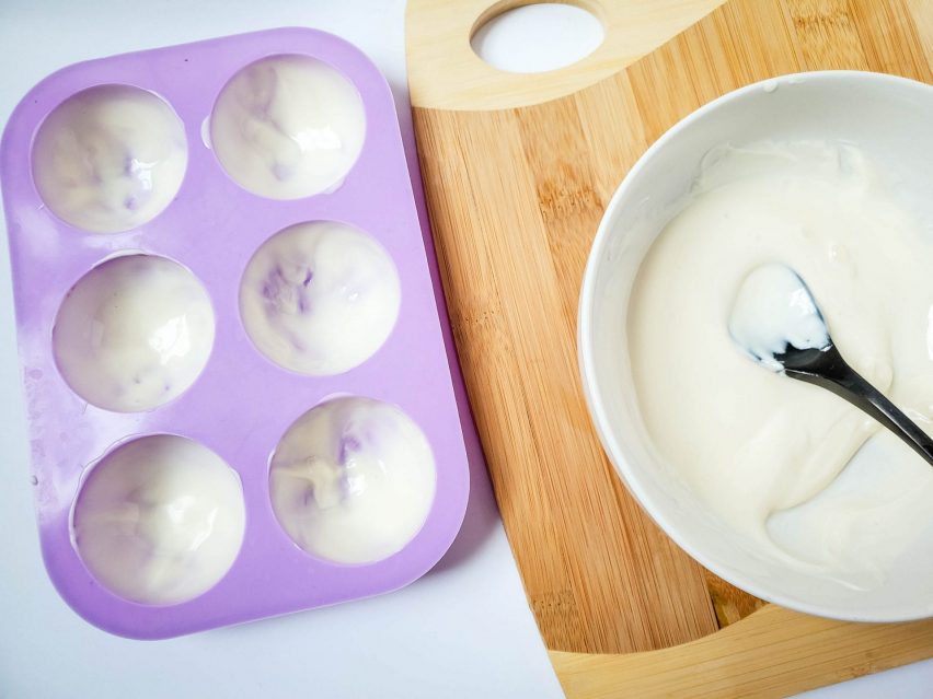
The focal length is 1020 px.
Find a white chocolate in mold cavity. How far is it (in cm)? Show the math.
Pixel: (160, 520)
Opposite edges: (85, 563), (237, 476)
Apparent size = sqrt((237 - 85)^2 + (563 - 476)^2) = 175 px
Real size ≈ 7.0 cm
Distance = focal length * real size / apparent size = 1020 * 7.0 / 175 = 40.8 cm
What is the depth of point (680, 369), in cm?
38.7
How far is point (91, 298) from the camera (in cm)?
40.9
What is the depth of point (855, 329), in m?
0.393
